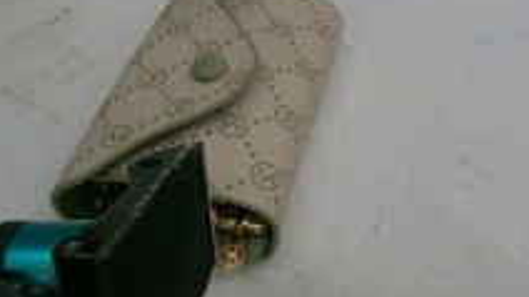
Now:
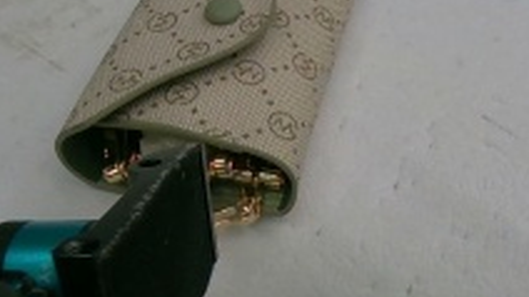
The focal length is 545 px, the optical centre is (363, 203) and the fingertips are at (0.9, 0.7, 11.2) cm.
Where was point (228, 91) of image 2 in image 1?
[213, 144]
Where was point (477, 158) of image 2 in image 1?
[453, 200]
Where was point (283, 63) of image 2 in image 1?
[265, 116]
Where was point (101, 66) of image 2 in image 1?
[94, 121]
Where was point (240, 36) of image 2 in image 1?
[225, 92]
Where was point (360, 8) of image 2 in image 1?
[343, 56]
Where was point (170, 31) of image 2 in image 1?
[159, 88]
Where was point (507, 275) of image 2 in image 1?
out of view
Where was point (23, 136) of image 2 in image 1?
[21, 186]
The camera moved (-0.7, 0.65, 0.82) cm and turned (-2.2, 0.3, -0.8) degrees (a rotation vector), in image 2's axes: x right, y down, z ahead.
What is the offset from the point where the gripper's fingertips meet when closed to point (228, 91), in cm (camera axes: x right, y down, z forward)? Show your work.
Match in image 1: (213, 144)
Lens distortion: small
With the camera's turn undone = (213, 144) rotated by (2.2, -0.3, 0.8) degrees = (210, 121)
Shift in y = 121 - 91 = 30 px
Pixels from centre = 121 - 203 = -82 px
Depth = (focal length · move down - pixels from centre · move ahead) / shift = (545 · 0.65 - (-82) · 0.82) / 30 = (354.25 - (-67.24)) / 30 = 421.49 / 30 = 14.0 cm
Right of the camera = (x - centre x) · depth / focal length = (228 - 363) · 14.0 / 545 = -3.5 cm
Down from the camera = (y - centre y) · depth / focal length = (91 - 203) · 14.0 / 545 = -2.9 cm
From the fingertips = (right, down, depth) - fingertips = (-3.5, -2.9, 14.0) - (0.9, 0.7, 11.2) = (-4.4, -3.6, 2.8) cm
Between the fingers? no
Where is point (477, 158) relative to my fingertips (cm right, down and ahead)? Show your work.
Match in image 1: (453, 200)
Lens distortion: small
With the camera's turn undone = (453, 200) rotated by (2.2, -0.3, 0.8) degrees = (450, 180)
Shift in x = 450 - 477 = -27 px
Pixels from centre = 450 - 363 = 87 px
Depth = (focal length · move right - pixels from centre · move ahead) / shift = (545 · (-0.7) - 87 · 0.82) / (-27) = (-381.5 - 71.34) / (-27) = -452.84 / (-27) = 16.8 cm
Right of the camera = (x - centre x) · depth / focal length = (477 - 363) · 16.8 / 545 = 3.5 cm
Down from the camera = (y - centre y) · depth / focal length = (158 - 203) · 16.8 / 545 = -1.4 cm
From the fingertips = (right, down, depth) - fingertips = (3.5, -1.4, 16.8) - (0.9, 0.7, 11.2) = (2.6, -2.1, 5.6) cm
Between the fingers? no
